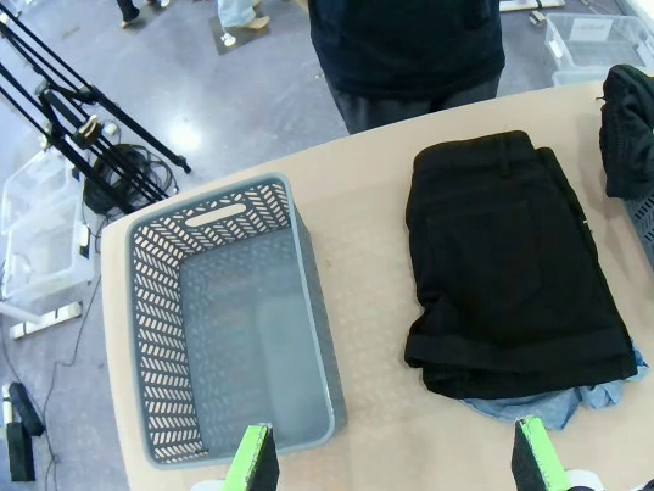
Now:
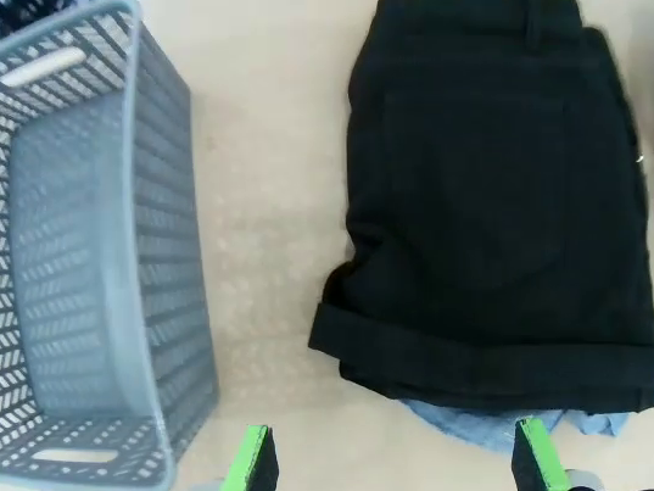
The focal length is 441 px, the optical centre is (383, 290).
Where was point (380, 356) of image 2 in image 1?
[446, 357]
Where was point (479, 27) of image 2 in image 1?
[473, 170]
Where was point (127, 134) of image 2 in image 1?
[297, 248]
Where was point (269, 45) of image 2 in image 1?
[354, 201]
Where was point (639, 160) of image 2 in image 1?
[583, 223]
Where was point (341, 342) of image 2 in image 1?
[423, 352]
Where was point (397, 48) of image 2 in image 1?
[429, 192]
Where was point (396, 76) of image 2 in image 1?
[431, 208]
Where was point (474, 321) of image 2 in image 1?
[498, 334]
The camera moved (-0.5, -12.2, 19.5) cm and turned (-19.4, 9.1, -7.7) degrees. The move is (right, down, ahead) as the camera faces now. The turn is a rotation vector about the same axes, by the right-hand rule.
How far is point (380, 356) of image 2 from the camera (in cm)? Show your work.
Same point in image 1: (446, 357)
Lens distortion: small
Without the rotation = (446, 357) rotated by (19.4, -9.1, 7.7) degrees = (376, 210)
Disparity in y = 210 − 356 = -146 px
Pixels from centre = 210 − 290 = -80 px
Depth = (focal length × move down − pixels from centre × move ahead) / disparity = (441 × (-12.2) − (-80) × 19.5) / (-146) = (-5380.2 − (-1560)) / (-146) = -3820.2 / (-146) = 26.2 cm
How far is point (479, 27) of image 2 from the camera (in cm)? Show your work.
Same point in image 1: (473, 170)
Lens distortion: too large to triangulate
Estimated depth ≈ 27.6 cm
